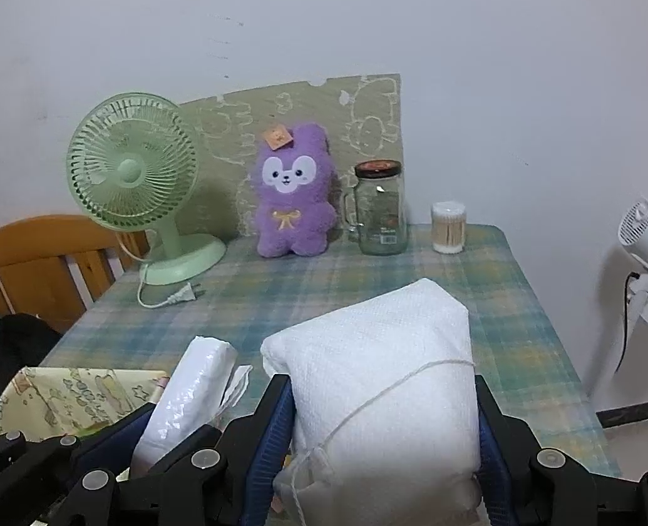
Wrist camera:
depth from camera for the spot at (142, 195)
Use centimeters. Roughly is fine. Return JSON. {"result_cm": 53}
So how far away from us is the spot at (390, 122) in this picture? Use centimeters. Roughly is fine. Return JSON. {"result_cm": 63}
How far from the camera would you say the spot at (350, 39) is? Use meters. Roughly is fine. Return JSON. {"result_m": 0.57}
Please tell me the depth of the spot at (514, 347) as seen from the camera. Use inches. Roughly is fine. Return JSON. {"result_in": 15}
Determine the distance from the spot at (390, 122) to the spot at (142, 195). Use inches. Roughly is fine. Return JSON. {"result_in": 17}
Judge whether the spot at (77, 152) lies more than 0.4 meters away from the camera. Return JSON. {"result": true}
